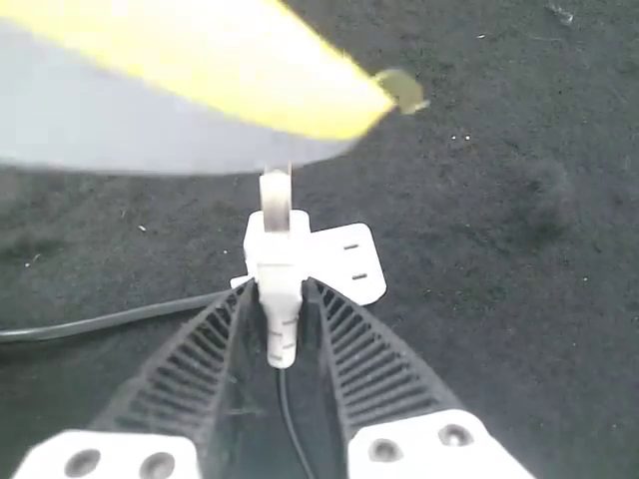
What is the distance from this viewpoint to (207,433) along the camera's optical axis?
76 millimetres

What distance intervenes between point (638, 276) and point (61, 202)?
0.828 ft

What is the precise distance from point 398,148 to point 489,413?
0.119m

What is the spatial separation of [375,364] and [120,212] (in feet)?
0.442

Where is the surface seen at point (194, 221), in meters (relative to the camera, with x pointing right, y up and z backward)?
(-0.050, 0.005, -0.188)

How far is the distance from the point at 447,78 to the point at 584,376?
0.149 m

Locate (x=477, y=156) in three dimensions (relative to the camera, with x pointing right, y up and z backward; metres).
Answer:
(0.077, 0.037, -0.215)

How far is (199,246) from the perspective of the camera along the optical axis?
0.606 feet

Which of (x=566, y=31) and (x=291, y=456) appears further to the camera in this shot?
(x=566, y=31)

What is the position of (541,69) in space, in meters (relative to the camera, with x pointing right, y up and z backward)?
(0.118, 0.085, -0.237)

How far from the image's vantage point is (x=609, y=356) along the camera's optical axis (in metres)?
0.193

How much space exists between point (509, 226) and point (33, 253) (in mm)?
199

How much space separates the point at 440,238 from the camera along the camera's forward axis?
0.200 m

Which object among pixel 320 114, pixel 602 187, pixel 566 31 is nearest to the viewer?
pixel 320 114

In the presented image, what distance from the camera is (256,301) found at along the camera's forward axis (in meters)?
0.118

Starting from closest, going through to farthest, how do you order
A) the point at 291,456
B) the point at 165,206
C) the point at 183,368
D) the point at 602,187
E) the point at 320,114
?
the point at 320,114, the point at 183,368, the point at 291,456, the point at 165,206, the point at 602,187

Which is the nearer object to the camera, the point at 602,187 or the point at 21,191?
the point at 21,191

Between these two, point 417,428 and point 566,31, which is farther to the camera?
point 566,31

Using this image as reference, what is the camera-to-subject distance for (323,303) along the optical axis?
0.380 feet

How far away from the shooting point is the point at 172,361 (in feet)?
0.297

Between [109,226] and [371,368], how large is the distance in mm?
134

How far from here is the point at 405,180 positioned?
8.12 inches

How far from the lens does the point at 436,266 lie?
19.5 centimetres
